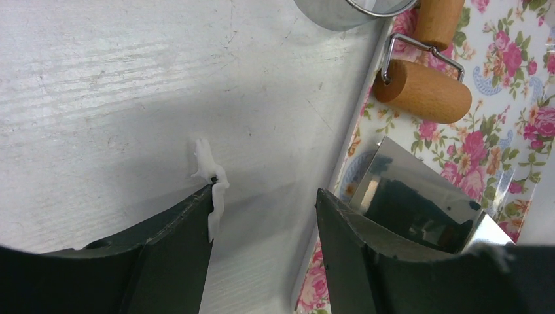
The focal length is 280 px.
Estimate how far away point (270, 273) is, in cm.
17.7
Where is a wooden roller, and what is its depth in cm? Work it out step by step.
Pixel: (423, 91)
Endpoints: (414, 114), (432, 69)
Size in the image = √((432 − 414)² + (114 − 69)²) = 48 px
Physical size ≈ 2.8 cm
Distance = focal length × physical size / size in the image = 280 × 2.8 / 48 = 16.3 cm
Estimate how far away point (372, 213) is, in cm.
18.3
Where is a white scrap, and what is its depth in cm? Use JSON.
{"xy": [211, 170], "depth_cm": 15.1}
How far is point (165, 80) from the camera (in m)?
0.14
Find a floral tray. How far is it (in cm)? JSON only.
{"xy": [488, 150], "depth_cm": 23.9}
